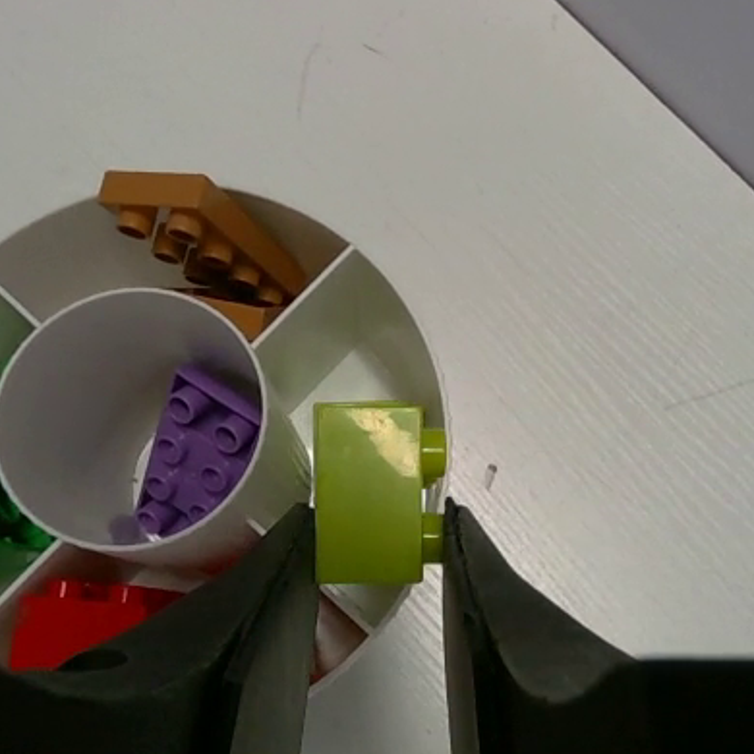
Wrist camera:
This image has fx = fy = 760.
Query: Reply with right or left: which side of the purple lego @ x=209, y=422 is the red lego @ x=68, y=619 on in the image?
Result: Left.
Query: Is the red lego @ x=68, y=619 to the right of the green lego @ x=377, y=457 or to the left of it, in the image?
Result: Left.
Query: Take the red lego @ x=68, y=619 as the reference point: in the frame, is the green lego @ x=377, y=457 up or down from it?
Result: Up.
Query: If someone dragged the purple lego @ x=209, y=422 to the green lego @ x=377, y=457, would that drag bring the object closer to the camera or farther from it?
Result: Closer.
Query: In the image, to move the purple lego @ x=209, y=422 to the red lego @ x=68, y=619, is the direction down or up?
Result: Down.
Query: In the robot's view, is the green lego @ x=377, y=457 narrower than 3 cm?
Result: Yes.
